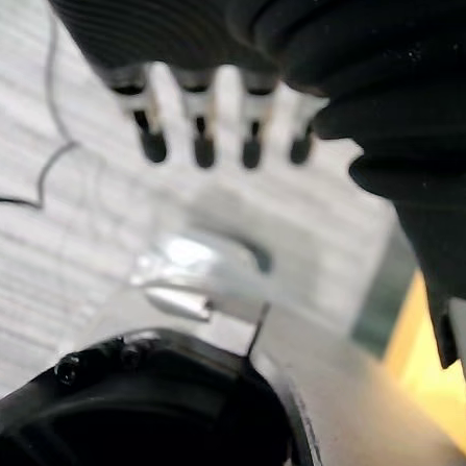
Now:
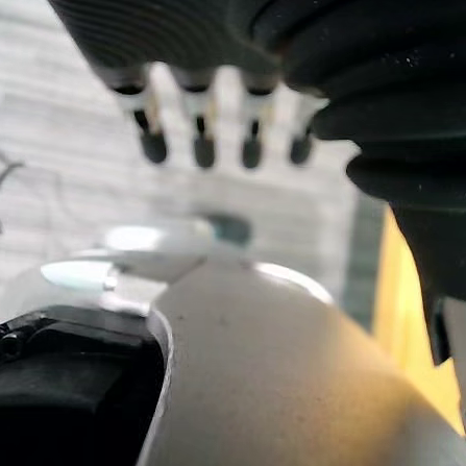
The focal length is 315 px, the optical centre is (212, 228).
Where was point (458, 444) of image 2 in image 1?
out of view
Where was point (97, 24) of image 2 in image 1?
on the gripper
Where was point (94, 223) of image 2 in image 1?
[128, 217]
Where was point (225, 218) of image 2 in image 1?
[251, 249]
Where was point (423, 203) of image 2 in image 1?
on the gripper
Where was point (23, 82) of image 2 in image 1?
hidden
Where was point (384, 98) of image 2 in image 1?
on the gripper
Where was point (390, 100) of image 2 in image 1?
on the gripper
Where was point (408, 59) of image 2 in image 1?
on the gripper
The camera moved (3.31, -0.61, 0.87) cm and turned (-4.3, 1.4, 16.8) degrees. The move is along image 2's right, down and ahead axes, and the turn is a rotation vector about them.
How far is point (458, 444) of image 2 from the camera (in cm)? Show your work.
Match in image 1: out of view, so can't triangulate
Depth ≈ 6.6 cm
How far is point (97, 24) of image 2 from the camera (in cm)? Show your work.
Match in image 1: it moves with the camera, so can't triangulate
Depth ≈ 7.5 cm
